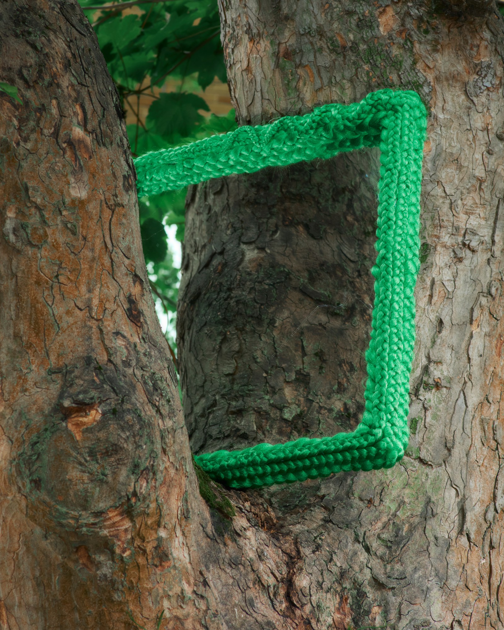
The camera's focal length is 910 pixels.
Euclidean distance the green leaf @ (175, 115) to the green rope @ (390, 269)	35.0 inches.
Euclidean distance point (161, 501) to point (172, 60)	49.2 inches.
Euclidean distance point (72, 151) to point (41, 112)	1.9 inches.
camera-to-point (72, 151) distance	36.6 inches.
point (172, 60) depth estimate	76.0 inches.
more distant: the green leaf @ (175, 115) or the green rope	The green leaf.
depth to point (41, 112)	36.2 inches.
